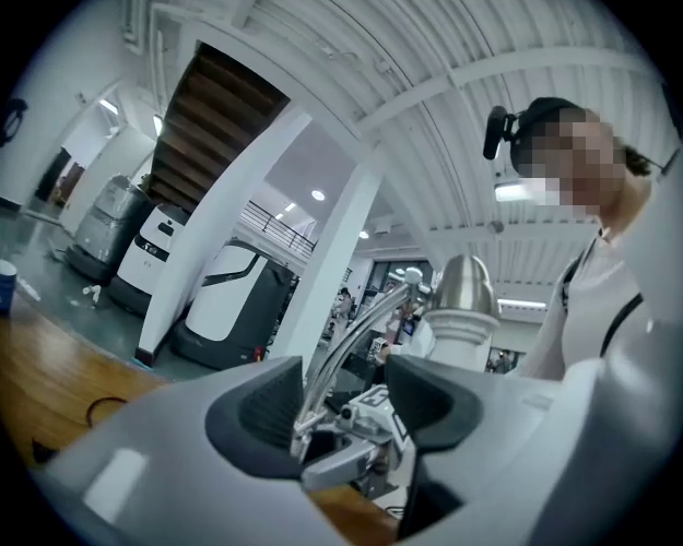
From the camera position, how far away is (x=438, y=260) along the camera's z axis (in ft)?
8.546

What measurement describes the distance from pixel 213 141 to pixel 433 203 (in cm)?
283.2

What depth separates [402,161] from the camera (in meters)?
1.578

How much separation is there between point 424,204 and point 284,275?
198.8 centimetres

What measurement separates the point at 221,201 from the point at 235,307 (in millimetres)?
761

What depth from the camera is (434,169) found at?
4.907 feet

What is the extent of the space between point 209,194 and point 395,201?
1853mm

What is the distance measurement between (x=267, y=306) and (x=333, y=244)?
73.3cm

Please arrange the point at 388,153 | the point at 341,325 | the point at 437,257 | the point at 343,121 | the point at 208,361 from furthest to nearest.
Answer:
the point at 341,325
the point at 437,257
the point at 388,153
the point at 343,121
the point at 208,361

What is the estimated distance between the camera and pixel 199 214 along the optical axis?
0.776 meters

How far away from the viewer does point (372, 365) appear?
106.6 centimetres

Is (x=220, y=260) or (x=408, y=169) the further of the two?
(x=408, y=169)

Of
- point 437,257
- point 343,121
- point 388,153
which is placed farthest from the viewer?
point 437,257

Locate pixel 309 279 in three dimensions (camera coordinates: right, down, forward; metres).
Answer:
(-0.217, 0.041, 1.113)

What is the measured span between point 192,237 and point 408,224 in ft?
7.570

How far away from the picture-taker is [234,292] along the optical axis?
111.1 cm

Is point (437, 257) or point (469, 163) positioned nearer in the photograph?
point (469, 163)

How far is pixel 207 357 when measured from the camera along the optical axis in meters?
0.929

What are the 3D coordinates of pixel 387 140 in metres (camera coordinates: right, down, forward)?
(0.478, -1.399, 1.421)

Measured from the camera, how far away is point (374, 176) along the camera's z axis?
4.679 feet

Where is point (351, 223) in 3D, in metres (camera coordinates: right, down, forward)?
(0.075, -0.384, 1.236)

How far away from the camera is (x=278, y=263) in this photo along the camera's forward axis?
1.324 m

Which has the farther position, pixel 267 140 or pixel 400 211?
pixel 400 211
